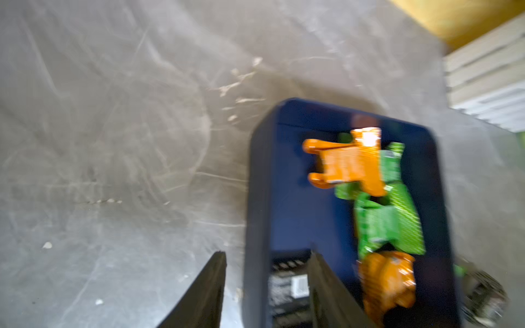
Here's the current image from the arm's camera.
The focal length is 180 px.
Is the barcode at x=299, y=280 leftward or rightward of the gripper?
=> I'd say right.
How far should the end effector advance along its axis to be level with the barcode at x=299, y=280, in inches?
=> It's 1.4 inches.
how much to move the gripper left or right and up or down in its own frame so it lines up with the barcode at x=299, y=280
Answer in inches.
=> Move the gripper 1.2 inches to the right and 2.8 inches down.
